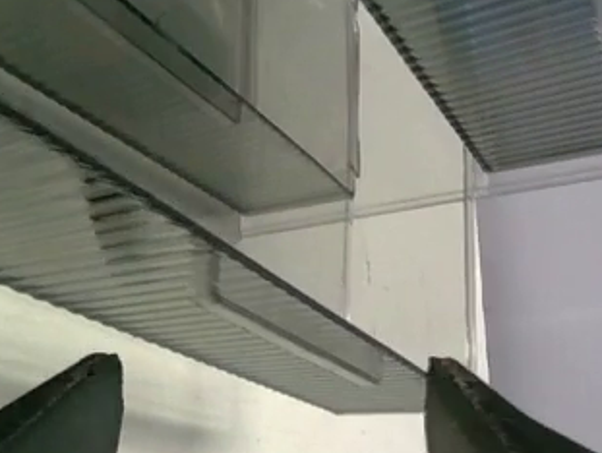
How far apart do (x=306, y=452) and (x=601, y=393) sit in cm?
41.6

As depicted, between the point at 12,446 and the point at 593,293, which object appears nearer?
the point at 12,446

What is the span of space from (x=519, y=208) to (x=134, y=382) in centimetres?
57.2

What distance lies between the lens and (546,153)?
253mm

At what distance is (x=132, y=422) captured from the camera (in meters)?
0.25

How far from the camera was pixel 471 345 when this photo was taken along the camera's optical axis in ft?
2.09

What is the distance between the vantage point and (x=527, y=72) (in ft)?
0.68

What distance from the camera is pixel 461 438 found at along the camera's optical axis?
11.4cm

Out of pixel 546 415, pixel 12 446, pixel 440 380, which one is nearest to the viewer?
pixel 12 446

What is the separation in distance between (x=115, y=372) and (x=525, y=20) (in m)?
0.12

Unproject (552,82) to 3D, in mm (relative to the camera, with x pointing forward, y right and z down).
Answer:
(211, 69, -39)

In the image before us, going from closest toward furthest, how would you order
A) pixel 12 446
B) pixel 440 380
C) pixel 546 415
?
pixel 12 446 < pixel 440 380 < pixel 546 415

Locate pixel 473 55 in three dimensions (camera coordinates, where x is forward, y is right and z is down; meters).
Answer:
(0.199, 0.044, -0.044)

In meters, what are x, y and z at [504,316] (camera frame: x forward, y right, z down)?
(0.728, 0.196, 0.087)

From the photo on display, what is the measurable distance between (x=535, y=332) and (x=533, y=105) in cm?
52.7

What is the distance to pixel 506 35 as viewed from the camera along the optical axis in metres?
0.19

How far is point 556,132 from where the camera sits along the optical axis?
0.24m

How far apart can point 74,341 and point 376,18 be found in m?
0.13

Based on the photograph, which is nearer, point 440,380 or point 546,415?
point 440,380

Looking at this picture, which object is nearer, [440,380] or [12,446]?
[12,446]

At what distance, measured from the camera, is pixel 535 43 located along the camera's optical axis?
0.19 meters

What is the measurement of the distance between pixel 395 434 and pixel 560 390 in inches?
11.61

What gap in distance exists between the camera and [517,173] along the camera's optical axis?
26.5 cm
